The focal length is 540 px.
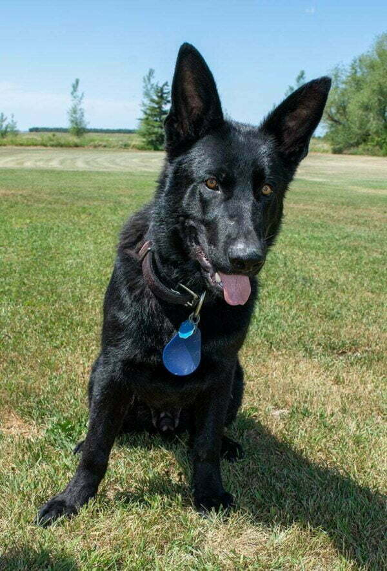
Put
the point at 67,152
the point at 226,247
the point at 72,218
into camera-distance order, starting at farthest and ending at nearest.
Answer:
1. the point at 67,152
2. the point at 72,218
3. the point at 226,247

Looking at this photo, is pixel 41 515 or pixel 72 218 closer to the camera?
pixel 41 515

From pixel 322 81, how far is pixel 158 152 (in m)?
54.1

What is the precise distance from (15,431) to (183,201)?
168 cm

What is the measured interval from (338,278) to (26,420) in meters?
4.86

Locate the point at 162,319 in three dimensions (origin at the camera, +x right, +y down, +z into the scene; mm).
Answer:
(-138, 153, 2412)

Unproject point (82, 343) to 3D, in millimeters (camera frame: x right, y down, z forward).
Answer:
(-873, 461, 4227)

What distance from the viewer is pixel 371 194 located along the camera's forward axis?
23.1 m

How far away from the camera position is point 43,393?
11.1 feet

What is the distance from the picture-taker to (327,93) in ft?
8.25

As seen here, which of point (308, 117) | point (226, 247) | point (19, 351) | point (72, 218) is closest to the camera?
point (226, 247)

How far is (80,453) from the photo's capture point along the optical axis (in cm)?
278

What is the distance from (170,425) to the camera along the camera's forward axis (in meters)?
2.81

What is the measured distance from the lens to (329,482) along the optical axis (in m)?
2.71

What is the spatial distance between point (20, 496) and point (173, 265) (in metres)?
1.24

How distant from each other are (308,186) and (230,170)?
24288 mm

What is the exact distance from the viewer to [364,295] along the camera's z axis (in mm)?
6223

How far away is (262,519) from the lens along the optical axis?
2.44 meters

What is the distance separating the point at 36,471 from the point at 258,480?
1100 mm

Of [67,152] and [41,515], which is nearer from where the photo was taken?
[41,515]

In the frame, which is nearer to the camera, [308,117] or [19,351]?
[308,117]

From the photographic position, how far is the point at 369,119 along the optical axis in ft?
207

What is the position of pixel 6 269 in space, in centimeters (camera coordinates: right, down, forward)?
(-232, -20, 662)
